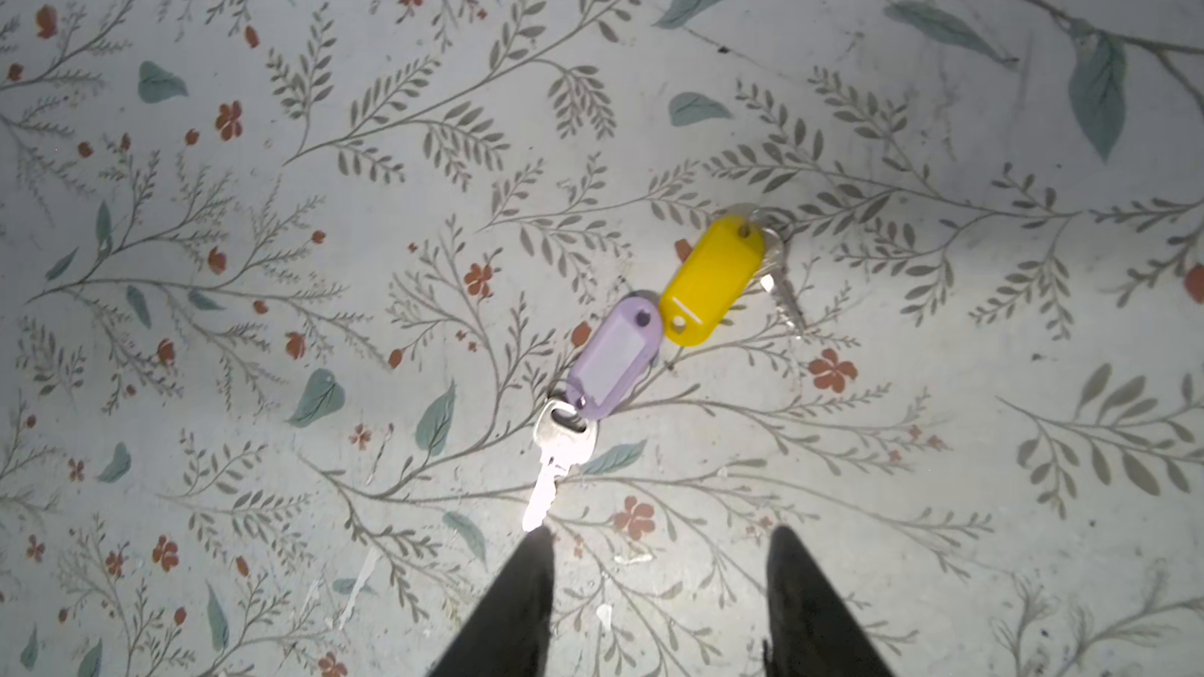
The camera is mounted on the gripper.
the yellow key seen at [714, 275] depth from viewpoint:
175 mm
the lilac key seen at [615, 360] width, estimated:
24 mm
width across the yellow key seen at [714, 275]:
22 mm
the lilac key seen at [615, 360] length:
48 mm
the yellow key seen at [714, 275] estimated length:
49 mm
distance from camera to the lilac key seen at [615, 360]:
186 mm
